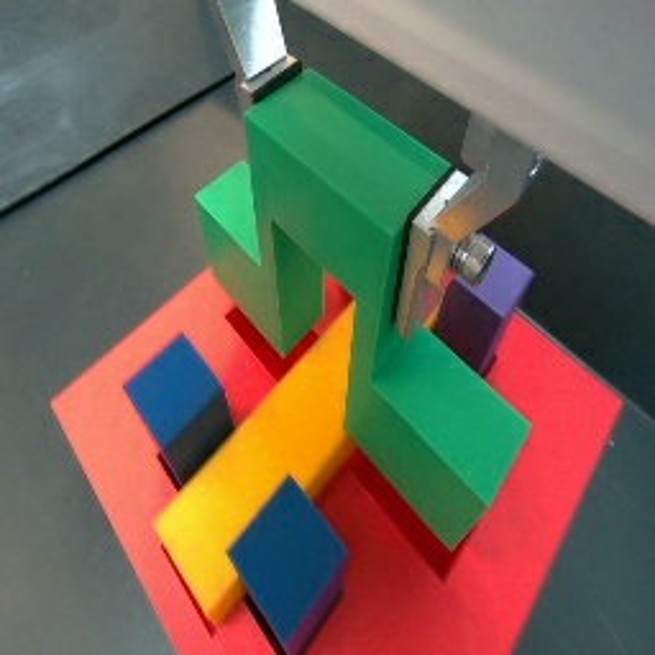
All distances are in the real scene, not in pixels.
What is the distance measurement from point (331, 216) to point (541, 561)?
0.526ft

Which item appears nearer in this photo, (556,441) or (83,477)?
(556,441)

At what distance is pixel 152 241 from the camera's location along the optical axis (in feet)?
1.16

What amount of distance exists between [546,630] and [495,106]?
236mm

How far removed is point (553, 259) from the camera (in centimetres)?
28.6

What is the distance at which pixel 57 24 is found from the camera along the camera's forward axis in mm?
385

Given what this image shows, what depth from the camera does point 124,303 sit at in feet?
1.06

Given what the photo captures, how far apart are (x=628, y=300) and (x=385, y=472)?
0.20m

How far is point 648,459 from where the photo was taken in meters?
0.27

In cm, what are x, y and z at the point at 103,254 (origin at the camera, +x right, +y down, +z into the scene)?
(-18.9, -4.7, 34.5)

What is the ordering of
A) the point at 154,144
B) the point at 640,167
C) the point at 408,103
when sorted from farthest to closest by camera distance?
the point at 154,144, the point at 408,103, the point at 640,167

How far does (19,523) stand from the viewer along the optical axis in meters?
0.24

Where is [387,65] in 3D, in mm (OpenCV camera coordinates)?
(54, -158, 318)

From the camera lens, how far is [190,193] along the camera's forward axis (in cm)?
38.0

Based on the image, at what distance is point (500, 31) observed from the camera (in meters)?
0.06

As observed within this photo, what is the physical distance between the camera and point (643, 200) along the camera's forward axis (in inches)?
2.38

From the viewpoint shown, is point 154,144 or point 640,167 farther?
point 154,144

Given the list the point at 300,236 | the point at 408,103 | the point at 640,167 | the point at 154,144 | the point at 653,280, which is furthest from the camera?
the point at 154,144

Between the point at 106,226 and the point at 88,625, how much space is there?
24.8cm

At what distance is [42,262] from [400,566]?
34.2cm

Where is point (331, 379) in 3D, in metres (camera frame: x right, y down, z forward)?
(0.005, 0.020, 0.197)

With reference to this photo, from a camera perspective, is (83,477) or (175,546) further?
(83,477)

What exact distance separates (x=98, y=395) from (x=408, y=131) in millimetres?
274
